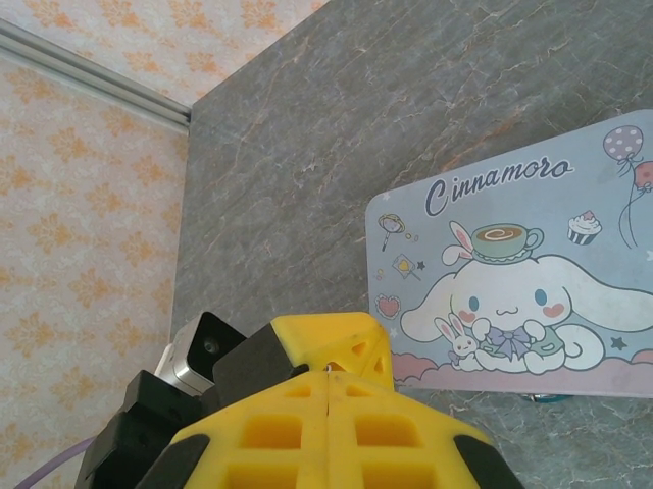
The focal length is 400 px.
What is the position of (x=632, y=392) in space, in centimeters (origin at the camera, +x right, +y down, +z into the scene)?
(12.9, 6.5, 16.9)

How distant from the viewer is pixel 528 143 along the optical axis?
293 millimetres

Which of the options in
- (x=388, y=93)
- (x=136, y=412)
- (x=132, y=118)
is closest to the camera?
(x=136, y=412)

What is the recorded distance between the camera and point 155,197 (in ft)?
2.279

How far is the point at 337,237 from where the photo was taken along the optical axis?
404 millimetres

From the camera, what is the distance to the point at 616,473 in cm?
22.5

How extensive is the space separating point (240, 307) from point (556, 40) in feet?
1.350

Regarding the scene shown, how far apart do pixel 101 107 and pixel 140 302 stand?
32.6 cm

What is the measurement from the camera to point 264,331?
0.493 feet

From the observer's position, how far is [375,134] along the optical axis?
395 mm

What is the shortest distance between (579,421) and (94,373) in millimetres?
609

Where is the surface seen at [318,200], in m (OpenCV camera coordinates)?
(-0.013, -0.044, 0.432)

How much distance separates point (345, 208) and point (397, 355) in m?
0.189

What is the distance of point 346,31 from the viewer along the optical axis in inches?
17.96

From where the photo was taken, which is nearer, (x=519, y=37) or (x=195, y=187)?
(x=519, y=37)

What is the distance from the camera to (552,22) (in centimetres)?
29.8

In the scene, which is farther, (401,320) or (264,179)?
(264,179)
